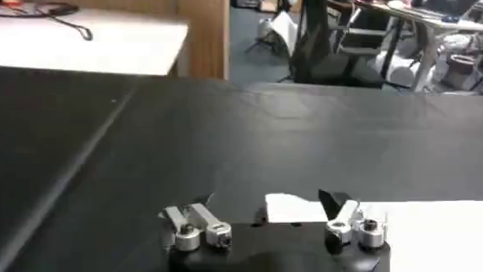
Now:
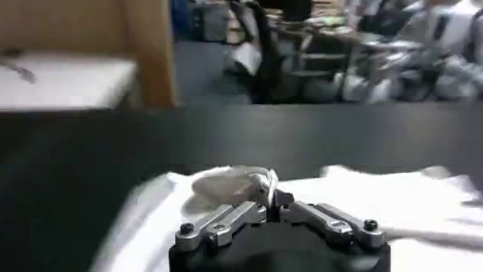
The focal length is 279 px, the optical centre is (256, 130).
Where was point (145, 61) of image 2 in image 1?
[196, 26]
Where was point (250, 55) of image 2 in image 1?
[288, 25]
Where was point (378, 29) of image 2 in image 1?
[438, 6]
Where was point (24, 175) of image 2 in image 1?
[111, 149]
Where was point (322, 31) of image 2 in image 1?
[373, 4]
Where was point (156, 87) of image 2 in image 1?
[206, 55]
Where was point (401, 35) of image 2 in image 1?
[468, 13]
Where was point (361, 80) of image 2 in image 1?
[407, 62]
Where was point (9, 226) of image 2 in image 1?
[112, 210]
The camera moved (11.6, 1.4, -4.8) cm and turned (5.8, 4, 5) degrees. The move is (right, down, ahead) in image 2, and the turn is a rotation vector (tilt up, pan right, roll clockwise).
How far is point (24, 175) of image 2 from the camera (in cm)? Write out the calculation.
In image 1: (111, 149)
Lens distortion: small
With the camera's turn undone = (111, 149) rotated by (-5.8, -4, -5) degrees = (87, 193)
Shift in x = 87 - 24 = 63 px
Pixels from centre = 87 - 256 = -169 px
Depth = (focal length · move right - pixels from centre · move ahead) / shift = (279 · 11.6 - (-169) · (-4.8)) / 63 = (3236.4 - 811.2) / 63 = 2425.2 / 63 = 38.5 cm
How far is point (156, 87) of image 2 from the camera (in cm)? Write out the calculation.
In image 1: (206, 55)
Lens distortion: small
With the camera's turn undone = (206, 55) rotated by (-5.8, -4, -5) degrees = (182, 89)
Shift in x = 182 - 156 = 26 px
Pixels from centre = 182 - 256 = -74 px
Depth = (focal length · move right - pixels from centre · move ahead) / shift = (279 · 11.6 - (-74) · (-4.8)) / 26 = (3236.4 - 355.2) / 26 = 2881.2 / 26 = 110.8 cm
